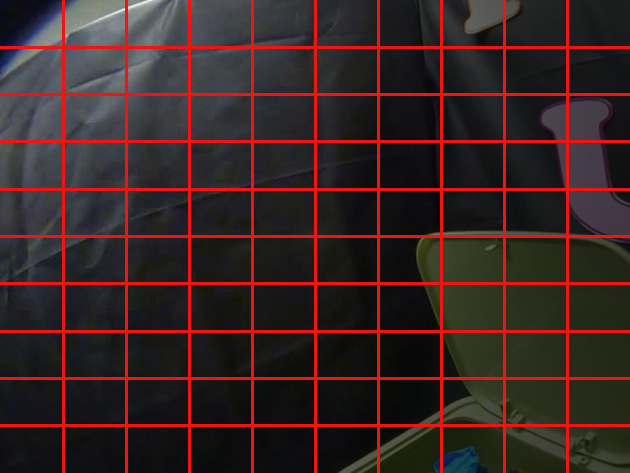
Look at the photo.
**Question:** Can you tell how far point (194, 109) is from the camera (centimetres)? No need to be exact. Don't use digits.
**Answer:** eighty centimetres

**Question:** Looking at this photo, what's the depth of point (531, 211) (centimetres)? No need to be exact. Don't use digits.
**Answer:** seventy centimetres

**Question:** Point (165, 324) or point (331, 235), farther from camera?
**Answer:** point (331, 235)

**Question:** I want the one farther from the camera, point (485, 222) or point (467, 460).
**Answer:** point (485, 222)

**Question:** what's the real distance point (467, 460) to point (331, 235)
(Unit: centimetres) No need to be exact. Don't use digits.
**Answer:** seventy-seven centimetres

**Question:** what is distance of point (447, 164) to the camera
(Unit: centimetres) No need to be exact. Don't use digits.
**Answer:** eighty-seven centimetres

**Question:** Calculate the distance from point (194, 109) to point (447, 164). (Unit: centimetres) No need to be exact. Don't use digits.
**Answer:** sixty-one centimetres

